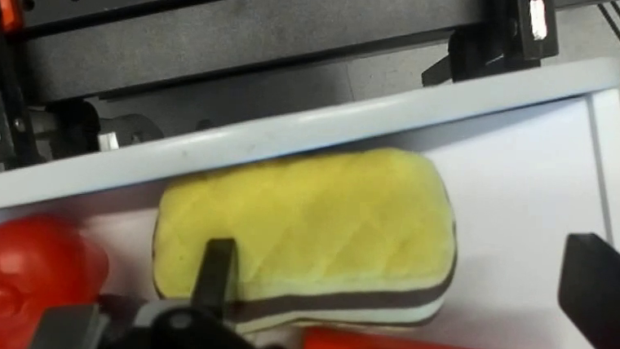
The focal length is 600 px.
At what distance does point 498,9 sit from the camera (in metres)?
0.32

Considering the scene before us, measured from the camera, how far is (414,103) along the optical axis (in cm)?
15.9

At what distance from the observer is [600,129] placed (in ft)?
0.66

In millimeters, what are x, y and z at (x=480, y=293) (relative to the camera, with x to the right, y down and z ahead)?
(59, 41, 207)

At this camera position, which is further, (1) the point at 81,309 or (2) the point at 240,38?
(2) the point at 240,38

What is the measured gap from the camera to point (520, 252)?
0.21 meters

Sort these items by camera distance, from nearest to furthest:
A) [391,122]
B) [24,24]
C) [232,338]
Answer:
1. [232,338]
2. [391,122]
3. [24,24]

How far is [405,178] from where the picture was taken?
0.553 ft

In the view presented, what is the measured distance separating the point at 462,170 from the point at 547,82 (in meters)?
0.04

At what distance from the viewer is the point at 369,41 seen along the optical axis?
1.096ft

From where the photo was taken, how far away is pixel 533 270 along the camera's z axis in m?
0.21

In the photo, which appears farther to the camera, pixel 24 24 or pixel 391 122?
pixel 24 24

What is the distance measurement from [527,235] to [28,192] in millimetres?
158

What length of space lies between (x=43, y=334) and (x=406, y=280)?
9.3cm

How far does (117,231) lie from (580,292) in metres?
0.14

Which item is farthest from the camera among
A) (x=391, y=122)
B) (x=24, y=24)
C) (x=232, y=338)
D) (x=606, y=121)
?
(x=24, y=24)

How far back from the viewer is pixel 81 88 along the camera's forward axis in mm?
330

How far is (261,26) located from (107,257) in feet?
0.58

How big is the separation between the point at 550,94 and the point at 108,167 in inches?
4.91

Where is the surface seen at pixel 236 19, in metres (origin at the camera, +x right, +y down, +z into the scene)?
(-0.041, -0.085, 0.330)

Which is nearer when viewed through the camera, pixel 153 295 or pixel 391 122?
pixel 391 122

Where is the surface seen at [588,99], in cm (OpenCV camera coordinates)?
(9.2, -2.5, 20.3)

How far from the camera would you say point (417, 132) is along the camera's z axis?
0.668ft
